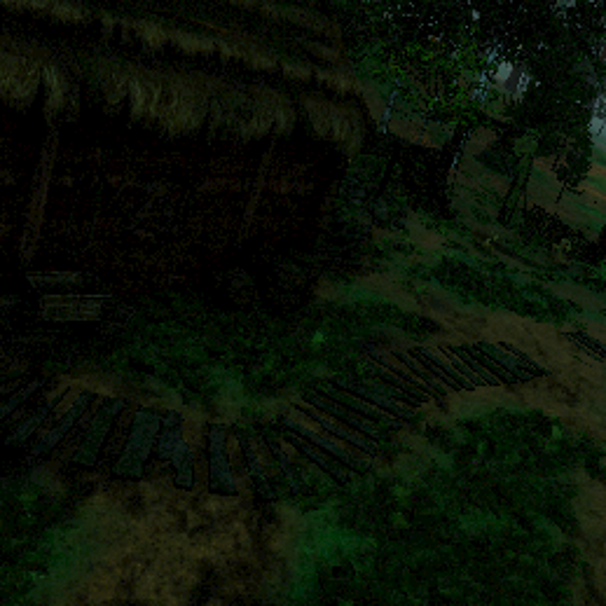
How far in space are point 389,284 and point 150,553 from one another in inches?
421

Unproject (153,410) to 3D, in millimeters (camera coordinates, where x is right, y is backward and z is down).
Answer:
(-1815, -10213, 1422)

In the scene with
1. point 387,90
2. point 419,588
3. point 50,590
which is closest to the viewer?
point 50,590

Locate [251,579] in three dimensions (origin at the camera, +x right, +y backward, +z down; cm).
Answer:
(-50, -827, 301)

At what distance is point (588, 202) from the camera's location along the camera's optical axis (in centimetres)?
4369

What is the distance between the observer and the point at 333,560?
882 cm

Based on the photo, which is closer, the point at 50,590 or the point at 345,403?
the point at 50,590

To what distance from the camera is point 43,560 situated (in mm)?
7604

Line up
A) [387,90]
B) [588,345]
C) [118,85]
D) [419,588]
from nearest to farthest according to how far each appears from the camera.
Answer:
[419,588] → [118,85] → [588,345] → [387,90]

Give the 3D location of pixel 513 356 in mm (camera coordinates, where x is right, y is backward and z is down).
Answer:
(4650, -15869, 1212)

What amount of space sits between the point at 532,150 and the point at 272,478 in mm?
21446

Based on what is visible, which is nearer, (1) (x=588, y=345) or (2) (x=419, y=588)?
(2) (x=419, y=588)

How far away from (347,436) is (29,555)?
466 centimetres

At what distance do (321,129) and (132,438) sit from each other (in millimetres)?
6789

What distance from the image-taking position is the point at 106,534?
8098 mm

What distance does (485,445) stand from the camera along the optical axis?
1119cm

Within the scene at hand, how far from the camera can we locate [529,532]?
10263 mm

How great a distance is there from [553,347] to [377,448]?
7672 millimetres

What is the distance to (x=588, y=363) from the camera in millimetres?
16840

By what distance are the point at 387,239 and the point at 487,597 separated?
477 inches

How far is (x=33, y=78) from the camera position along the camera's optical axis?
9.68 m

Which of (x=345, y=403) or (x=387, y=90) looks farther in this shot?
(x=387, y=90)

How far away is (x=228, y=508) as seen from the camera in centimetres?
893
